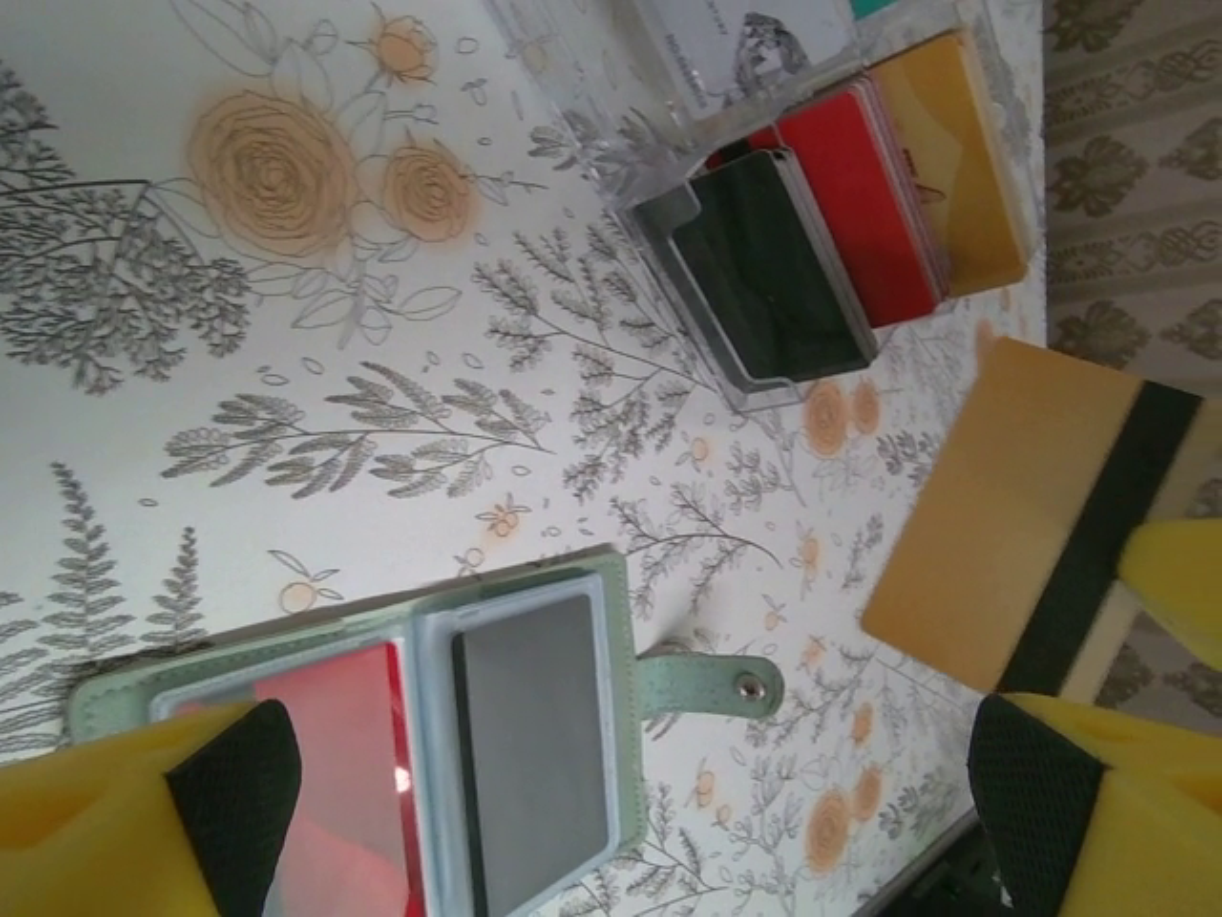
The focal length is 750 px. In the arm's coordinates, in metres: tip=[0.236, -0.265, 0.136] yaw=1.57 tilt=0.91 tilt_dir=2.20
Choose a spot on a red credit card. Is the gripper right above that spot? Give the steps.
Red credit card: at (833, 138)
Spot straight below the gripper: (266, 618)
Error right in the picture ≈ 0.146 m
Error up in the picture ≈ 0.139 m
Picture right, in the arm's axes = (cos(yaw), sin(yaw)) = (cos(1.57), sin(1.57)) = (0.001, 1.000)
Picture up, in the arm's axes = (-sin(yaw), cos(yaw)) = (-1.000, 0.001)
Move = error right × picture right + error up × picture up = 0.146 × (0.001, 1.000) + 0.139 × (-1.000, 0.001) = (-0.139, 0.146) m
Goal = tip + move = (0.236, -0.265) + (-0.139, 0.146) = (0.097, -0.119) m
Length of the move = √((-0.139)² + 0.146²) = 0.202 m
Lined up (within 0.02 m)? 0.202 ≥ 0.02, so no
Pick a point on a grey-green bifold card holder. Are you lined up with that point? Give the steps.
Grey-green bifold card holder: at (527, 688)
Spot straight below the gripper: (266, 618)
Error right in the picture ≈ 0.069 m
Error up in the picture ≈ -0.028 m
Picture right, in the arm's axes = (cos(yaw), sin(yaw)) = (cos(1.57), sin(1.57)) = (0.001, 1.000)
Picture up, in the arm's axes = (-sin(yaw), cos(yaw)) = (-1.000, 0.001)
Move = error right × picture right + error up × picture up = 0.069 × (0.001, 1.000) + (-0.028) × (-1.000, 0.001) = (0.028, 0.069) m
Goal = tip + move = (0.236, -0.265) + (0.028, 0.069) = (0.264, -0.196) m
Length of the move = √(0.028² + 0.069²) = 0.074 m
Lined up (within 0.02 m)? 0.074 ≥ 0.02, so no
